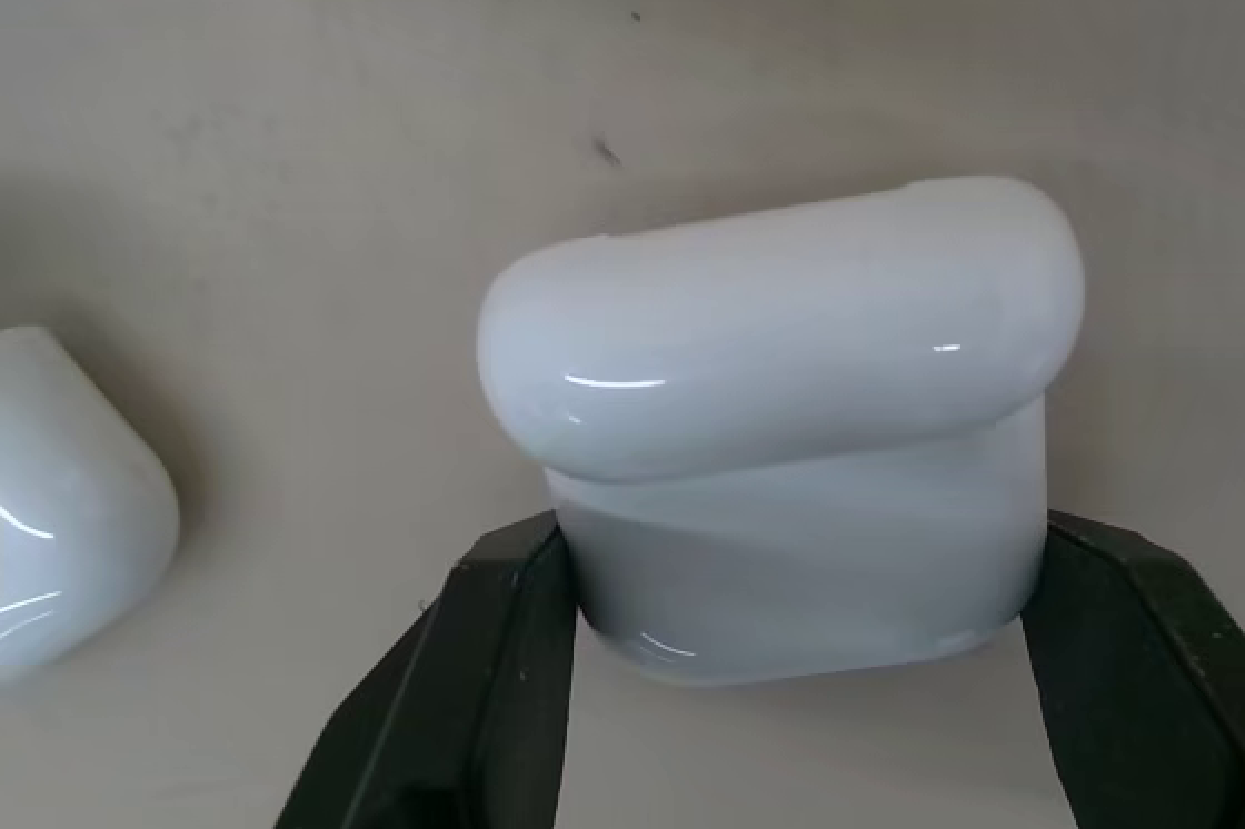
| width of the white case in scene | 5 cm. |
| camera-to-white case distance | 7 cm. |
